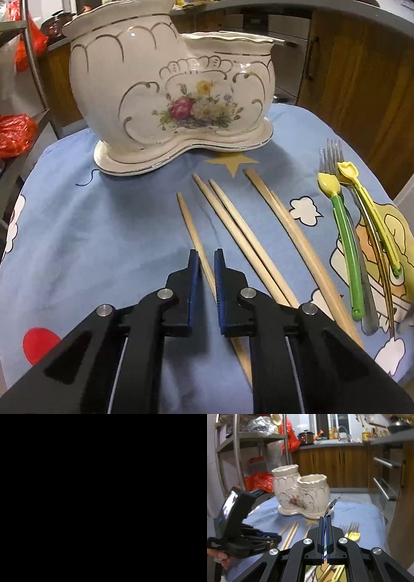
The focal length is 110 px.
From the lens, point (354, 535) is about 8.8 inches away.
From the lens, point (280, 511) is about 13.6 inches away.
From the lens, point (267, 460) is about 44.6 inches away.
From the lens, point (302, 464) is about 67.1 inches away.
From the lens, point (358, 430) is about 63.1 inches away.
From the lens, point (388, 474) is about 24.7 inches away.
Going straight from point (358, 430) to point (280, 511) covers 80.7 inches.
